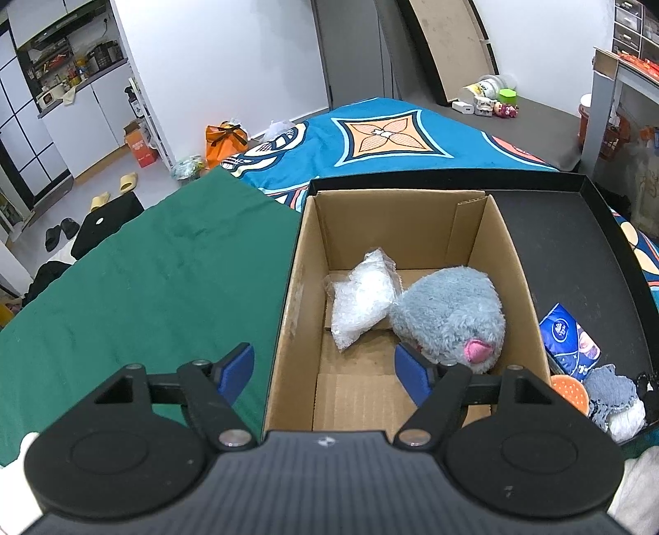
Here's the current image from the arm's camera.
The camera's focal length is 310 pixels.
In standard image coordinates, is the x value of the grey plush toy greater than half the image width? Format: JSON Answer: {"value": "yes"}
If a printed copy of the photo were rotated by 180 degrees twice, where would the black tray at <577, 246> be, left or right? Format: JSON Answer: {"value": "right"}
